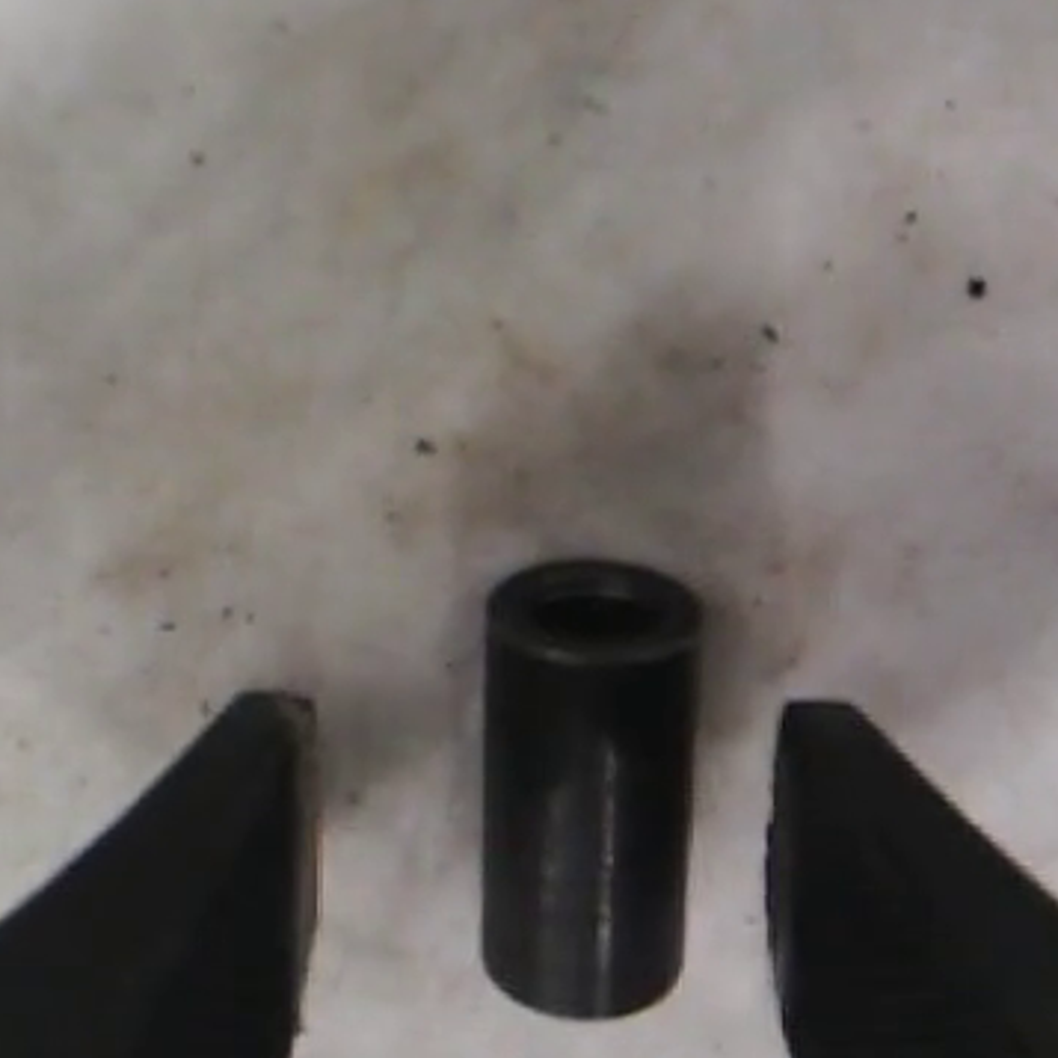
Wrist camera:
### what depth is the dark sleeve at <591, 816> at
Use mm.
I'd estimate 115 millimetres.

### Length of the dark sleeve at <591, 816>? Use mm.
38 millimetres end to end.

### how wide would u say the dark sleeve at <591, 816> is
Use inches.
0.7 inches, roughly.

